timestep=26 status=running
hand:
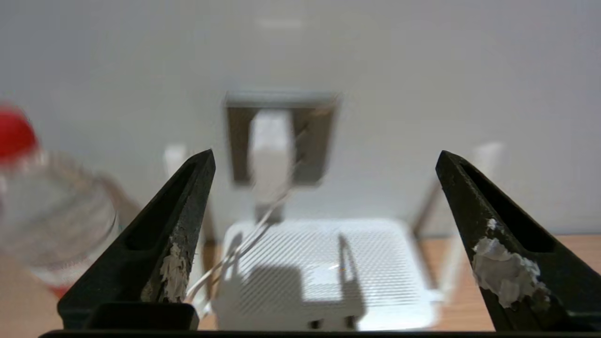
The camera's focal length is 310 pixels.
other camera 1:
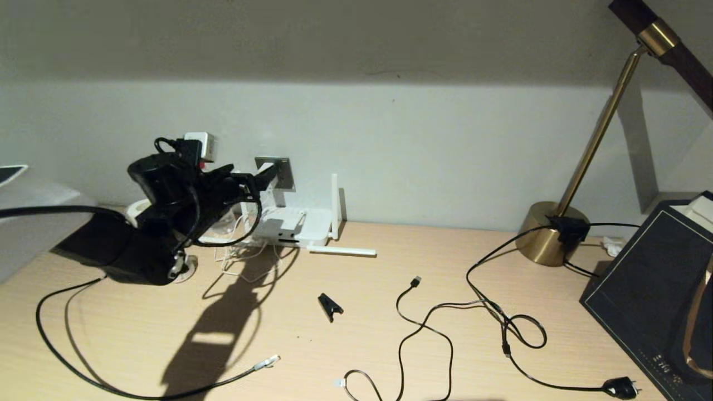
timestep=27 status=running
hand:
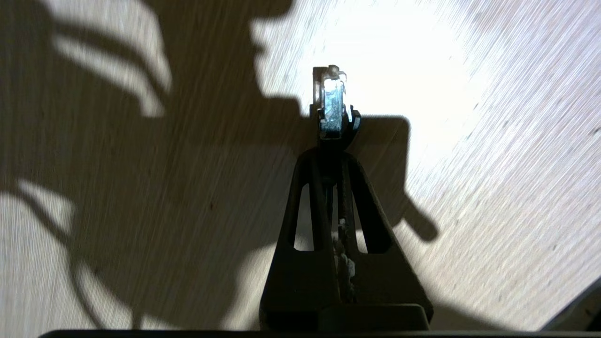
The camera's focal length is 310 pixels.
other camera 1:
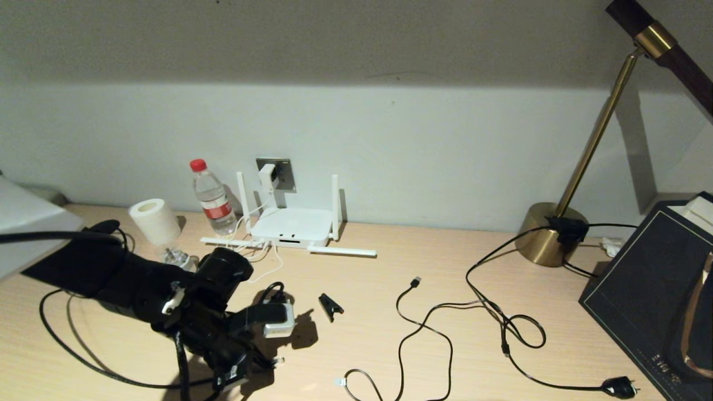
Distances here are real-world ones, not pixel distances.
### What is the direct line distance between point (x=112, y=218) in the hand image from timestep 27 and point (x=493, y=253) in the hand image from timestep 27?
175 mm

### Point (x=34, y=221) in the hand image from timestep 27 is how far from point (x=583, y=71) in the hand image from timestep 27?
229 mm

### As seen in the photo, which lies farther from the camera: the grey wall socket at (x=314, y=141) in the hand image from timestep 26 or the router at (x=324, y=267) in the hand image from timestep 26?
the router

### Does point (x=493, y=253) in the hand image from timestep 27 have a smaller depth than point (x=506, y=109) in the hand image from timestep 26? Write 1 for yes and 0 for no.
1

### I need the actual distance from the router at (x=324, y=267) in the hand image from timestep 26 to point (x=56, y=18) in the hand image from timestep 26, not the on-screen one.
291 mm

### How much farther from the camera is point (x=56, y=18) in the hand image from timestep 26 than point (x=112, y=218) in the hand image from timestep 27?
50 mm

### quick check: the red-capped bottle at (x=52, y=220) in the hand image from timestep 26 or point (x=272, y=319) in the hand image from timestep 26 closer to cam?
the red-capped bottle at (x=52, y=220) in the hand image from timestep 26

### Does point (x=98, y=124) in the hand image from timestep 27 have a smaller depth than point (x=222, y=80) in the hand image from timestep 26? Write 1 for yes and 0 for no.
1

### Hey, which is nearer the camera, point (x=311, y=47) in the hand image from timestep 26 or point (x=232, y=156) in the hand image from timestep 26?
point (x=311, y=47) in the hand image from timestep 26

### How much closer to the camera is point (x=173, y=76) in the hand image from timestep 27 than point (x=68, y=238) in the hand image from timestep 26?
76 mm

